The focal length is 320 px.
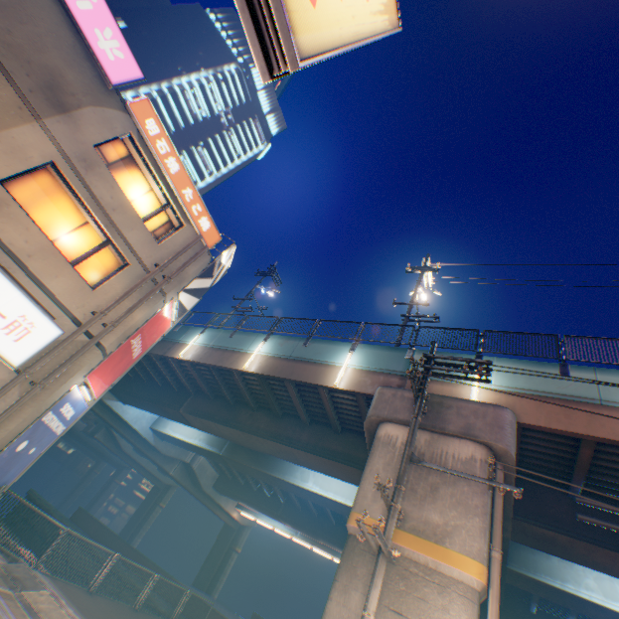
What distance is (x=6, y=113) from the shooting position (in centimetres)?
863

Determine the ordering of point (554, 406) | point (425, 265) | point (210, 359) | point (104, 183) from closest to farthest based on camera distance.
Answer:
point (554, 406), point (104, 183), point (210, 359), point (425, 265)

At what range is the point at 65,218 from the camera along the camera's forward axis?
10344 millimetres

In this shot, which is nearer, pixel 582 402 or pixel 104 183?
pixel 582 402

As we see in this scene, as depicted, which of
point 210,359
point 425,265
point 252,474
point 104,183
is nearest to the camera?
point 104,183

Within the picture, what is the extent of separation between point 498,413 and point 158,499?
171 feet

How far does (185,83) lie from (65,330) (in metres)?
48.7

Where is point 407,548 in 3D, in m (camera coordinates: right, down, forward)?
(2.35, 5.73, 7.58)

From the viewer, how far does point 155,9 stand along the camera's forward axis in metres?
40.9

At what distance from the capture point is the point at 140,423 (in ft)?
87.7

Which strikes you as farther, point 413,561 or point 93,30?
point 93,30

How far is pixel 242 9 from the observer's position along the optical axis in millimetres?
2449

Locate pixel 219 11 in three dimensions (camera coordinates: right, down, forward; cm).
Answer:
(-1409, -4632, 4957)

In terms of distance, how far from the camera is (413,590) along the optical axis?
702 centimetres

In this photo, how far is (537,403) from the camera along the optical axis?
9990 mm

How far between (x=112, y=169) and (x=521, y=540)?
65.7 feet

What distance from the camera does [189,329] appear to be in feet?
66.9

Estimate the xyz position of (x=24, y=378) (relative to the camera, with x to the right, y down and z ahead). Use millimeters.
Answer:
(-7977, 1928, 8870)

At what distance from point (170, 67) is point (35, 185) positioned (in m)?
45.3

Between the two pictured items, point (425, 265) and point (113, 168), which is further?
point (425, 265)

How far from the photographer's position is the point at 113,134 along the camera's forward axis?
36.0ft

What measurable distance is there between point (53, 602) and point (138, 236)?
10857 millimetres

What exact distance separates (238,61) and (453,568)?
68.1 m
